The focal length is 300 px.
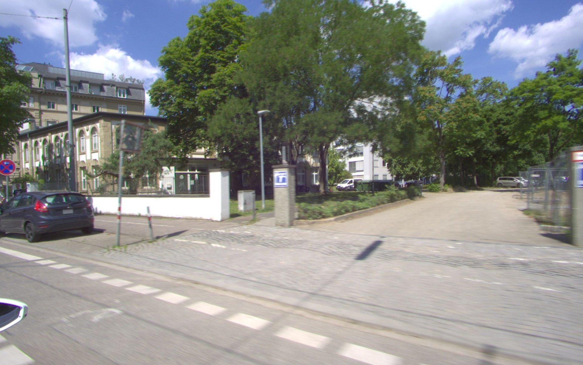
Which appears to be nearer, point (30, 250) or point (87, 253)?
point (87, 253)

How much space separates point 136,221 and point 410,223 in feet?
34.9

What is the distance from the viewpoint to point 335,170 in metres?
55.2

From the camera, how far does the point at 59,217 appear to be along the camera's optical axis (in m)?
8.95

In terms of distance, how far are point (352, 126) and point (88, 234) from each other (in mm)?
12442

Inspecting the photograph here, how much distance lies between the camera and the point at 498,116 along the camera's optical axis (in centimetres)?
3757

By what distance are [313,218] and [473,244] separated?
4.69m

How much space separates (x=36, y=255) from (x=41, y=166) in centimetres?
3658

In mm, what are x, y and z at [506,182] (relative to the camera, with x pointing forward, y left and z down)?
(46951, -33871, 24)

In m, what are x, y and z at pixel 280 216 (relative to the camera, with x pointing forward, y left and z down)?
(9.87, 0.37, 1.07)

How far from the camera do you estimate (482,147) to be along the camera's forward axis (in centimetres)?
3387

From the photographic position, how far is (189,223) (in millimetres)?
11263

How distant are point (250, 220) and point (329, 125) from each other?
6719mm

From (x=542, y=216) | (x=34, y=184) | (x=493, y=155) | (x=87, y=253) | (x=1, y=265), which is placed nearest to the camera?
(x=1, y=265)

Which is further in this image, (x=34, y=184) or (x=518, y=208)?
(x=34, y=184)

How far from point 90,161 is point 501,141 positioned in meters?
47.0

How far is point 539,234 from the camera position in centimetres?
770

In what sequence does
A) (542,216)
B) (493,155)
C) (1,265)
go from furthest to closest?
(493,155) > (542,216) > (1,265)

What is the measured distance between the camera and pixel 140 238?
8.65 m

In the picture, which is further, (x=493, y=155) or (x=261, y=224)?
(x=493, y=155)

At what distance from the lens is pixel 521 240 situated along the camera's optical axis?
7.01 m

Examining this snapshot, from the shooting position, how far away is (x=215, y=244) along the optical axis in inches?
298

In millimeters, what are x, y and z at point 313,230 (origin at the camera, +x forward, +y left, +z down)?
(9251, -683, 1431)
